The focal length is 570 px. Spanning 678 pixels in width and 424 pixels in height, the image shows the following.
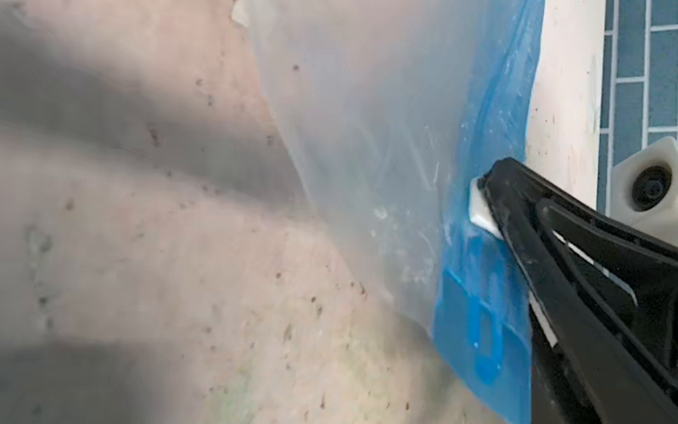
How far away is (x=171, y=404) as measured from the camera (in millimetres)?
114

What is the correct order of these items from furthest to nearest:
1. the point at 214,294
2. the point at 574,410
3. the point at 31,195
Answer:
the point at 574,410, the point at 214,294, the point at 31,195

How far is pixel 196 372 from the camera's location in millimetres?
118

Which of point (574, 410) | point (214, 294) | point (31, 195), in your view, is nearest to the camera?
point (31, 195)

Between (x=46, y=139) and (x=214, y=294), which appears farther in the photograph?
(x=214, y=294)

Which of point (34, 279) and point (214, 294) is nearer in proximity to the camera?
point (34, 279)

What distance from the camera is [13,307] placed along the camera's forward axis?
0.302 ft

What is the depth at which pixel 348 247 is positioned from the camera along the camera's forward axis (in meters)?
0.157

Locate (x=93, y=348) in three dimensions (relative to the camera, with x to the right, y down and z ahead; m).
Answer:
(-0.035, 0.019, 0.102)

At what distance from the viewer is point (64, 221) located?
0.097 meters

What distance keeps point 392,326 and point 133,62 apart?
0.359 feet

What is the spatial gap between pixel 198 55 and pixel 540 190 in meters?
0.100

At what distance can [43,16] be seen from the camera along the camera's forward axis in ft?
0.302

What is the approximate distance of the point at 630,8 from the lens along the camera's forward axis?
2.109 ft

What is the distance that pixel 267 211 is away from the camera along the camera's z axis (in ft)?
0.430

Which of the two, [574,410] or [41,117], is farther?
[574,410]

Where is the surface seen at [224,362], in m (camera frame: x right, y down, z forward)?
(-0.020, 0.027, 0.124)

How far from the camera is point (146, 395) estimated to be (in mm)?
110

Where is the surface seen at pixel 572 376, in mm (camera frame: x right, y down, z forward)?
(63, 42, 146)

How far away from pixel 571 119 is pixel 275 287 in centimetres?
36.8

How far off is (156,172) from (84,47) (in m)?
0.021

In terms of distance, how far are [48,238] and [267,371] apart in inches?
2.18

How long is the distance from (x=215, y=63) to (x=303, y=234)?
0.043m
